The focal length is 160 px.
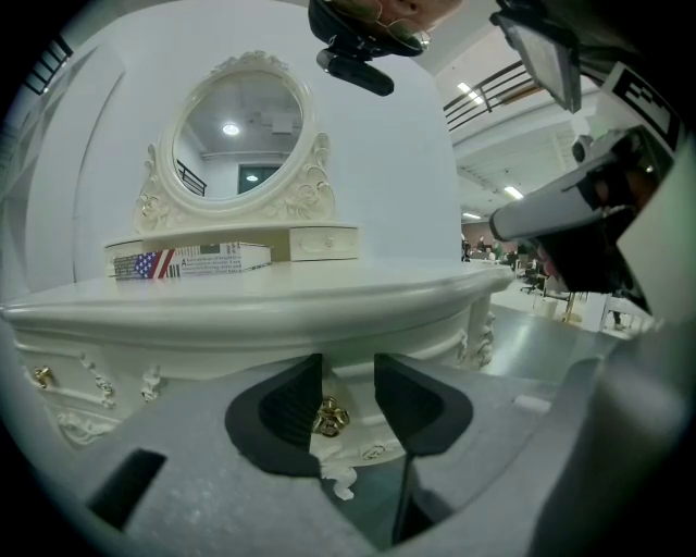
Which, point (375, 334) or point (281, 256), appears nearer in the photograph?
point (375, 334)

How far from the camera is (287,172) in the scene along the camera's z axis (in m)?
0.418

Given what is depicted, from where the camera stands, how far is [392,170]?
1.929 feet

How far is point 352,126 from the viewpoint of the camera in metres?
0.505

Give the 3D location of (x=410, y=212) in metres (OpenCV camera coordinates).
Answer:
(0.252, -0.267, 0.640)

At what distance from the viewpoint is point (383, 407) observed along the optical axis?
9.4 cm

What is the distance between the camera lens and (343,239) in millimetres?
389

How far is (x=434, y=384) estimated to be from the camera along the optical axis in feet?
0.211

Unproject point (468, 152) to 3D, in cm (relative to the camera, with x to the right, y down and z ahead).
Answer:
(215.3, -226.5, 218.4)

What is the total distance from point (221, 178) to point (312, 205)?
4.582 meters

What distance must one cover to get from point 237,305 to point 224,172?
500.1 cm

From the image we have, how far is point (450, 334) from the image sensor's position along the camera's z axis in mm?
133

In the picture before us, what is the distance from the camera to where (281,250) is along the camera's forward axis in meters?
0.358

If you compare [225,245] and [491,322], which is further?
[491,322]

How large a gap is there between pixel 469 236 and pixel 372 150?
17.218 feet

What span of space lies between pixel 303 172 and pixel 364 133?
1.093 ft

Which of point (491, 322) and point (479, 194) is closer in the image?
point (491, 322)
